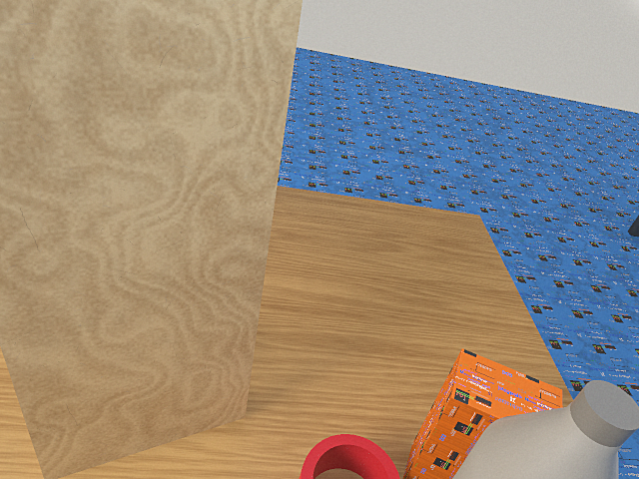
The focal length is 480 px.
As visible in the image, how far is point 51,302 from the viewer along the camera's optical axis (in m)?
0.343

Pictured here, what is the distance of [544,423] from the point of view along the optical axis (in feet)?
0.881

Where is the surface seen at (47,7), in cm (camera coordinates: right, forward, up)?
(-13.3, 23.9, 11.4)

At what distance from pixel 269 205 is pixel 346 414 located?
317 mm

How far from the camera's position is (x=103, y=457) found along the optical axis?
477 millimetres

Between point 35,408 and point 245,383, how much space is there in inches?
7.37

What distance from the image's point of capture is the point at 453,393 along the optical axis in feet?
1.335

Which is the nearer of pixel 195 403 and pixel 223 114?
pixel 223 114

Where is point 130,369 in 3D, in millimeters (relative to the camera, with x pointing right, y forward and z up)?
(-162, 418, -112)

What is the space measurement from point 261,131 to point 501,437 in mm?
253

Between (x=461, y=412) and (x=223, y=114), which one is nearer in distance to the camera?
(x=223, y=114)

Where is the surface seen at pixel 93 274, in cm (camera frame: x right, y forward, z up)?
(-15.9, 34.4, -2.5)

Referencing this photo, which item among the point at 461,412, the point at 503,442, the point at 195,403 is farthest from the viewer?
the point at 195,403

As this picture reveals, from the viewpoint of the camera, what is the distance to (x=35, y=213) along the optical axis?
0.982ft

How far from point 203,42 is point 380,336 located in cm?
50.1

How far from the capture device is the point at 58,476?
1.523 ft

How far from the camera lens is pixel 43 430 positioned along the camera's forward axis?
0.418m

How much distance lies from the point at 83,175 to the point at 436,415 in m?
0.361

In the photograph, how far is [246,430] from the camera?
535mm

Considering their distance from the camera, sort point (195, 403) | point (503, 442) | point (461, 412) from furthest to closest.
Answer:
point (195, 403), point (461, 412), point (503, 442)

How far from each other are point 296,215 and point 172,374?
1.601 ft

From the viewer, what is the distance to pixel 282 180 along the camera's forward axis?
7.889 ft
